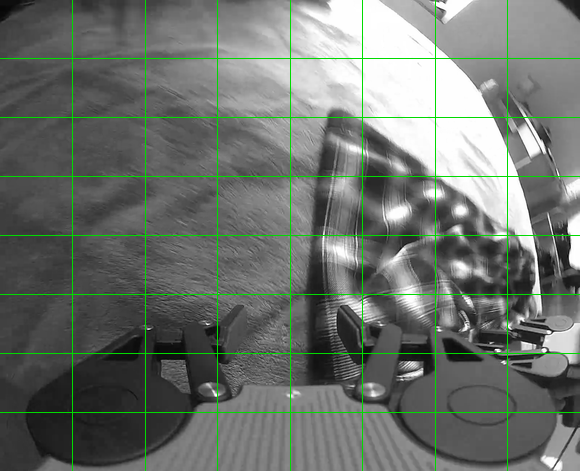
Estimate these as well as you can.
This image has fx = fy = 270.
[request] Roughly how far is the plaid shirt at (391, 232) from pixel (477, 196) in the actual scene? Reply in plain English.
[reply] The estimated distance from pixel (477, 196) to the plaid shirt at (391, 232) is 0.353 m.
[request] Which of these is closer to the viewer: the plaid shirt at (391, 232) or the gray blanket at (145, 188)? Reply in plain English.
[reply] Looking at the plaid shirt at (391, 232) and the gray blanket at (145, 188), the camera sits closer to the gray blanket.
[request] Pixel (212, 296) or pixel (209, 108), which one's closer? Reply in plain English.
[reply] The nearer to the camera, of pixel (209, 108) and pixel (212, 296), is pixel (212, 296).
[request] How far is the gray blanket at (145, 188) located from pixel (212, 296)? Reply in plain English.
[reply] The Euclidean distance from the gray blanket at (145, 188) to pixel (212, 296) measures 0.094 m.
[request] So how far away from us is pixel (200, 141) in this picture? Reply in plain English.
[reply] Looking through the camera, pixel (200, 141) is about 0.210 m away.
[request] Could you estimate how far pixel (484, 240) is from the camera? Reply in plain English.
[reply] The distance from the camera to pixel (484, 240) comes out to 0.351 m.
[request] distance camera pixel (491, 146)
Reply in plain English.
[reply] The scene depth at pixel (491, 146) is 0.676 m.
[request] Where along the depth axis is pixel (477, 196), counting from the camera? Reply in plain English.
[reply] The distance between the lens and pixel (477, 196) is 0.455 m.
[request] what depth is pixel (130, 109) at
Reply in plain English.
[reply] The camera sees pixel (130, 109) at a depth of 0.183 m.
